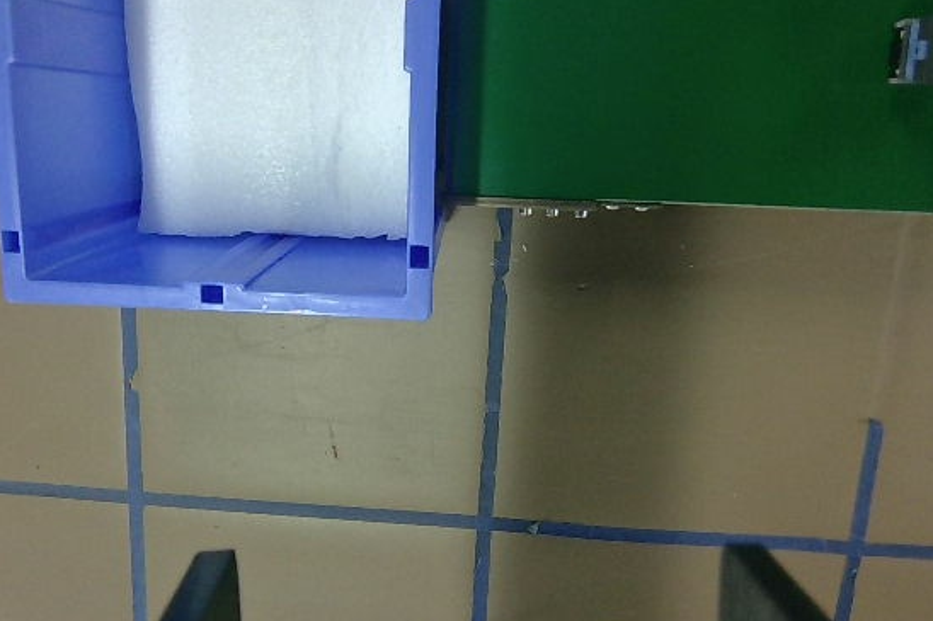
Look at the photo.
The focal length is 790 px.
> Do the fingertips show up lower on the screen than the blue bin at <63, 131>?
Yes.
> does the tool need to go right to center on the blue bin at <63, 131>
No.
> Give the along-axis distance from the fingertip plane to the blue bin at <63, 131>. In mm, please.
246
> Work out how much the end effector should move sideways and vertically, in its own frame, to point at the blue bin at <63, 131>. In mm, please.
188 left, then 106 up
